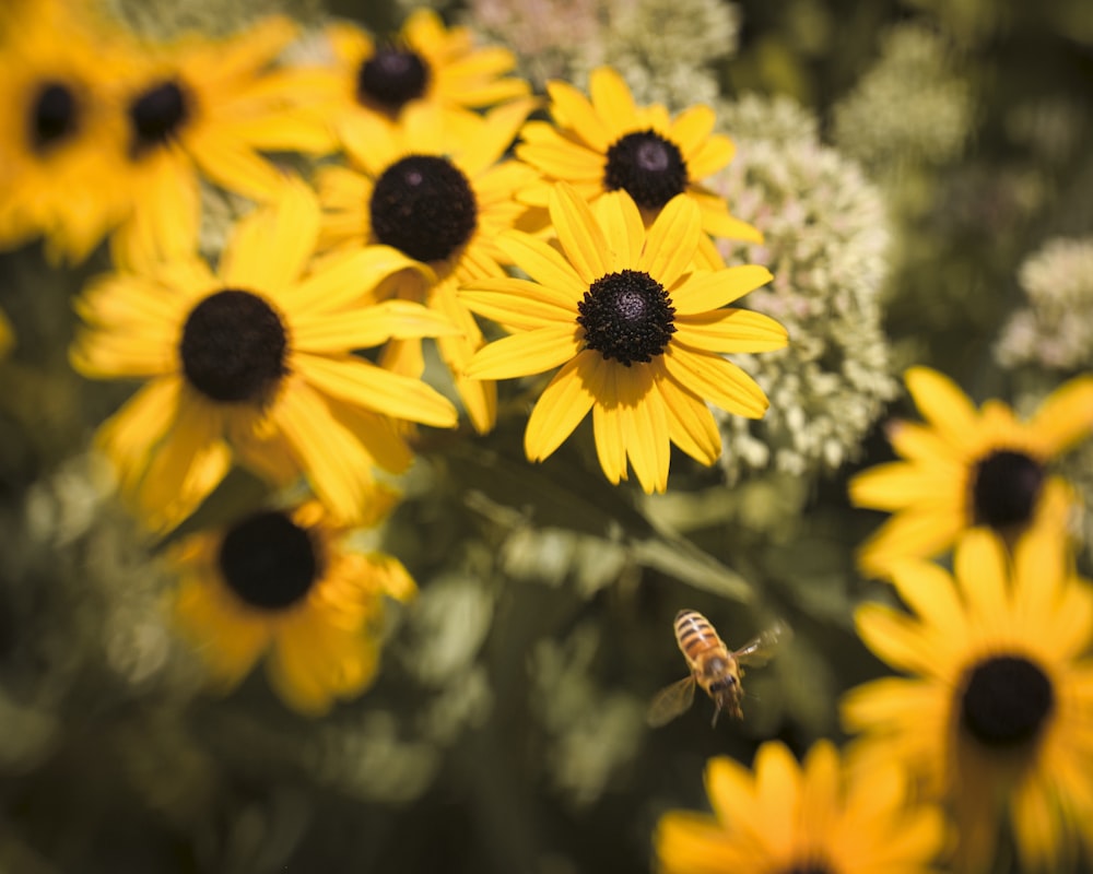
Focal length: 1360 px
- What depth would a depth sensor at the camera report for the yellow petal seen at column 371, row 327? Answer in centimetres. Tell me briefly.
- That's 21.2 cm.
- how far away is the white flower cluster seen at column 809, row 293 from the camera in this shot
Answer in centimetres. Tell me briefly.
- The depth is 23.4 cm.
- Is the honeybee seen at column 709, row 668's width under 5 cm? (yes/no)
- yes
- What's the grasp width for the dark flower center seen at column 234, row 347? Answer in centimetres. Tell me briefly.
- Roughly 1.7 cm.
